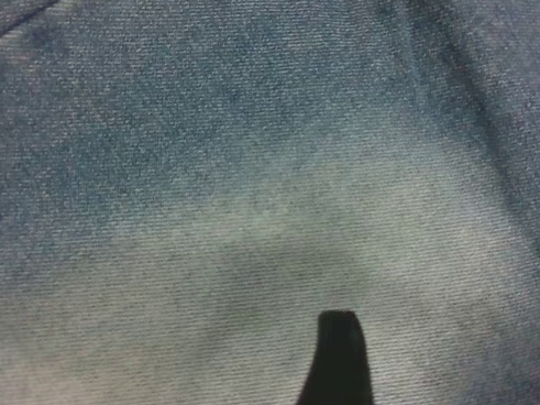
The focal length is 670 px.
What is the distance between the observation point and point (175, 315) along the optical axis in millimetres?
158

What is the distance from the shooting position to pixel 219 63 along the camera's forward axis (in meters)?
0.17

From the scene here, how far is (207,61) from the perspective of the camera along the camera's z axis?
17.4cm

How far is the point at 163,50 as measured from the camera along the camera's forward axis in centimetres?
17.3

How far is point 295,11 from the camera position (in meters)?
0.18
